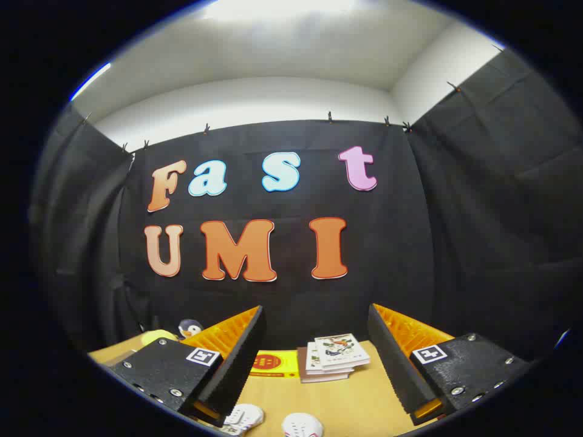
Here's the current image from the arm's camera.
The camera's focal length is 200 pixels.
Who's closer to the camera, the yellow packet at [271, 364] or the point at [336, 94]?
The yellow packet at [271, 364]
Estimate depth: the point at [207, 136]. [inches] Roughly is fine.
42 inches
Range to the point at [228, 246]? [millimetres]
869 millimetres
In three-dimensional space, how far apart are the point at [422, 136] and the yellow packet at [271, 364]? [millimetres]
1461 millimetres
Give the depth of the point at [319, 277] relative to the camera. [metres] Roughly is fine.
0.81 metres
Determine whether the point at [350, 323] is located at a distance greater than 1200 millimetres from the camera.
No
